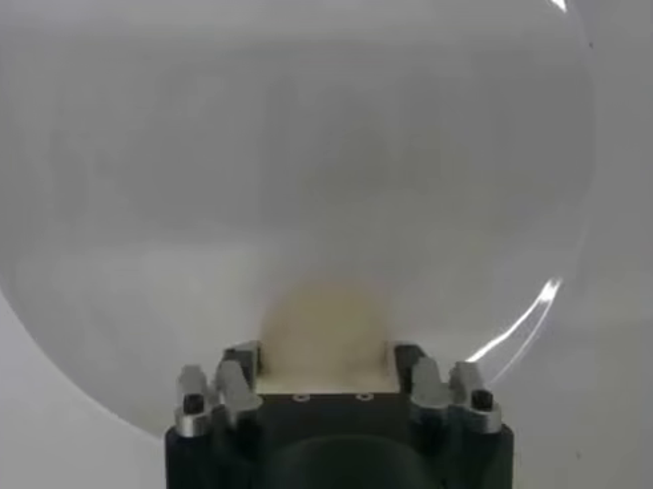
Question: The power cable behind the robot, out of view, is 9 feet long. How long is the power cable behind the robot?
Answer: The power cable behind the robot is 9 feet long.

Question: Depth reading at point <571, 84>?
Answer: It's roughly 252 mm from the lens.

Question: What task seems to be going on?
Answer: Gripper working over a round, clear object

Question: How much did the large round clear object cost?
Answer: The photo doesn't show its price, so I can't tell.

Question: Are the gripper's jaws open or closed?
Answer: Open

